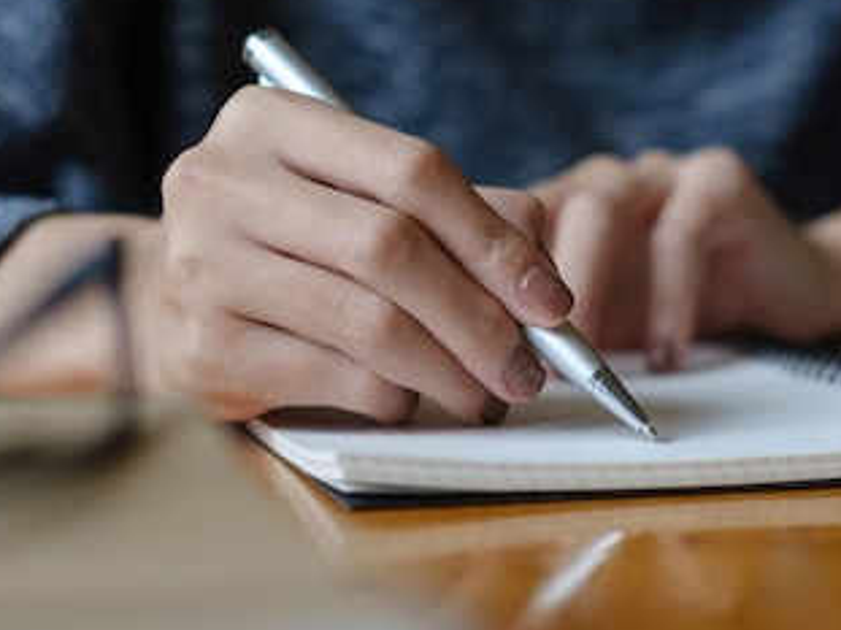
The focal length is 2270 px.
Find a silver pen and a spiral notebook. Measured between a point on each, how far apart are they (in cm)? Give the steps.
Silver pen: pixel (539, 339), depth ~ 48.9 cm
Spiral notebook: pixel (696, 425), depth ~ 49.2 cm
Difference in the image plane ~ 3.9 cm
Depth difference = 49.2 - 48.9 = 0.3 cm
Total distance = sqrt(difference in the image plane**2 + depth difference**2) = sqrt(3.9**2 + 0.3**2) = 3.9 cm
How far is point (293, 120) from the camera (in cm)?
49.4
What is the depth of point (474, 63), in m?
0.83
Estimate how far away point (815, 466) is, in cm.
45.1
